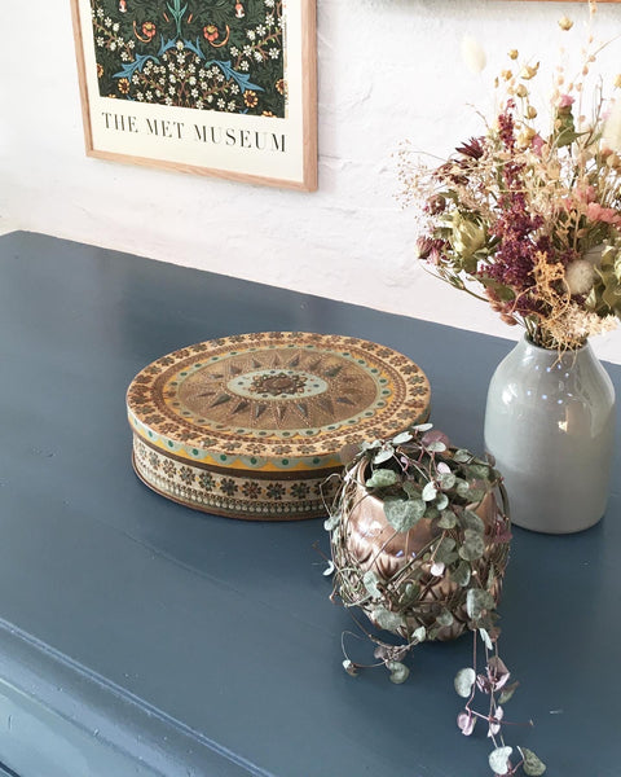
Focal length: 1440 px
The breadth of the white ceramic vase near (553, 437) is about 9.3 cm.
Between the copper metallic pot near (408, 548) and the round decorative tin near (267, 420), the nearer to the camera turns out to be the copper metallic pot.
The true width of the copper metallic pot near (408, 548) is 11.5 cm.
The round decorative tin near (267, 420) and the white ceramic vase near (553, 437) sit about 24.1 cm from each other.
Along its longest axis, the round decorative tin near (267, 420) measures 24.3 cm.
